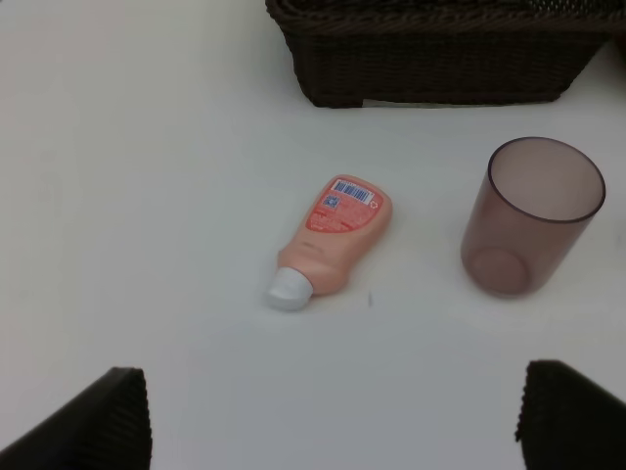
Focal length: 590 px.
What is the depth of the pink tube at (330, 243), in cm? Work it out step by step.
Real span ≈ 11.5 cm
Edge pixels: (285, 311), (371, 184)
Span in pixels = sqrt((371 - 285)^2 + (311 - 184)^2) = 153 px
Distance from the camera = focal length * real span / span in pixels = 590 * 11.5 / 153 = 44.3 cm
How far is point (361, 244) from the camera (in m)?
0.42
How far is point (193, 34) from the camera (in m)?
0.60
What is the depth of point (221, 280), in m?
0.43
